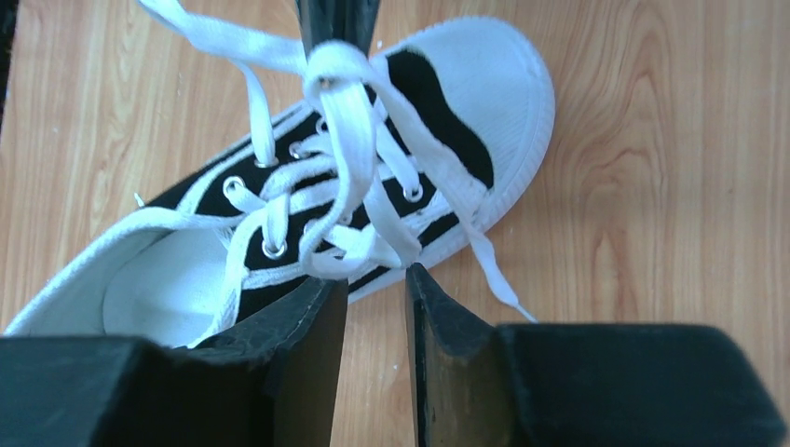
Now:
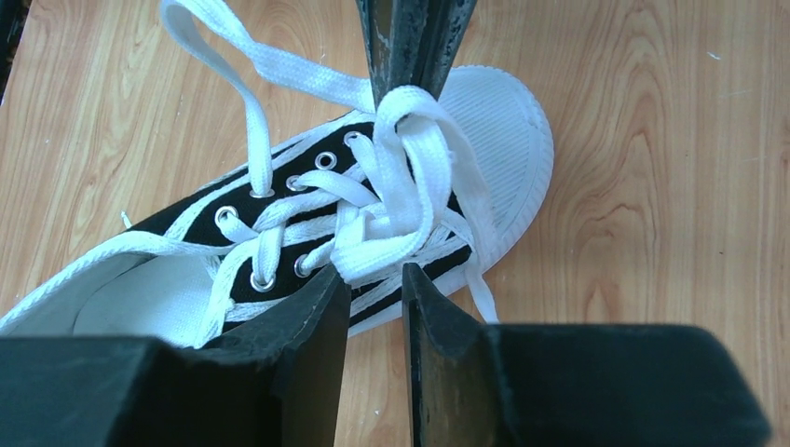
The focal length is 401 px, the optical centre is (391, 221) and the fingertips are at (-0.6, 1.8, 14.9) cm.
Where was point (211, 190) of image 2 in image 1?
[217, 163]
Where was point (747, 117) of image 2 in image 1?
[758, 48]
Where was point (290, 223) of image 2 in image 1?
[295, 190]
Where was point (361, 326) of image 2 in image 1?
[374, 285]
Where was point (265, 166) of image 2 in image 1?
[266, 135]
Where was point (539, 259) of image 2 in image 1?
[546, 210]
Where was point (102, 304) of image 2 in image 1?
[128, 279]
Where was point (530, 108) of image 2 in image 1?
[529, 57]
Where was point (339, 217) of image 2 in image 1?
[343, 180]
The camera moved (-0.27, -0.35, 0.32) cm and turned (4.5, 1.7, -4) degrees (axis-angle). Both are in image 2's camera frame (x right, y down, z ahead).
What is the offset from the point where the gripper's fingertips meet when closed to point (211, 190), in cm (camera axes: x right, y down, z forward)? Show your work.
Same point in image 1: (217, 163)
Lens distortion: small
With the camera's turn undone = (217, 163) rotated by (-4.5, -1.7, 4) degrees = (208, 182)
Parallax in y = 182 − 190 = -8 px, too small to triangulate
Estimated depth ≈ 14.9 cm
Right of the camera = (x − centre x) × depth / focal length = (211 − 391) × 14.9 / 401 = -6.7 cm
Down from the camera = (y − centre y) × depth / focal length = (190 − 221) × 14.9 / 401 = -1.2 cm
From the fingertips = (right, down, depth) − fingertips = (-6.7, -1.2, 14.9) − (-0.6, 1.8, 14.9) = (-6.1, -3.0, 0.0) cm
If I closed now, would that point be between the fingertips? no
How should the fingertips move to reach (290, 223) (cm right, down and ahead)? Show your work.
Same point in image 1: (295, 190)
Lens distortion: small
With the camera's turn undone = (295, 190) rotated by (-4.5, -1.7, 4) degrees = (284, 214)
Parallax in y = 214 − 223 = -9 px, too small to triangulate
Estimated depth ≈ 14.3 cm
Right of the camera = (x − centre x) × depth / focal length = (290 − 391) × 14.3 / 401 = -3.6 cm
Down from the camera = (y − centre y) × depth / focal length = (223 − 221) × 14.3 / 401 = 0.1 cm
From the fingertips = (right, down, depth) − fingertips = (-3.6, 0.1, 14.3) − (-0.6, 1.8, 14.9) = (-3.0, -1.7, -0.6) cm
If I closed now, would that point be between the fingertips? maybe
